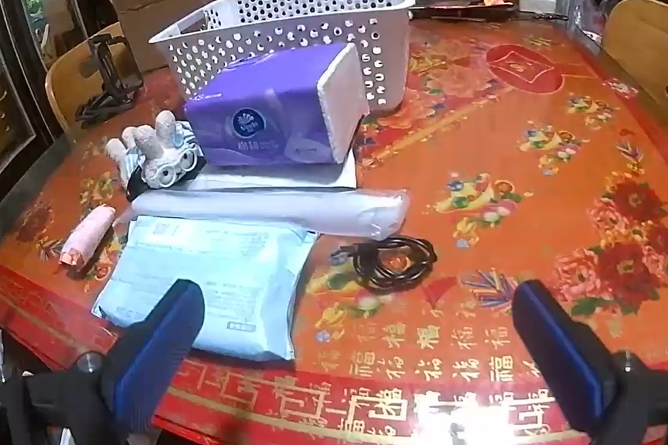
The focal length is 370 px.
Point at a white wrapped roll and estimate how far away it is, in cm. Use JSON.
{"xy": [274, 210], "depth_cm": 25.1}
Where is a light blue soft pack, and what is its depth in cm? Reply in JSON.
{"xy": [208, 279], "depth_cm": 20.2}
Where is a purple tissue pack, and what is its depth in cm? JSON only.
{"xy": [274, 118], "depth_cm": 24.5}
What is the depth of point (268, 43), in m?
0.335
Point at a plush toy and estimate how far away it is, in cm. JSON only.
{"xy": [161, 157], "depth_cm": 28.0}
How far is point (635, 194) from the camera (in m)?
0.262
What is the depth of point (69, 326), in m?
0.213
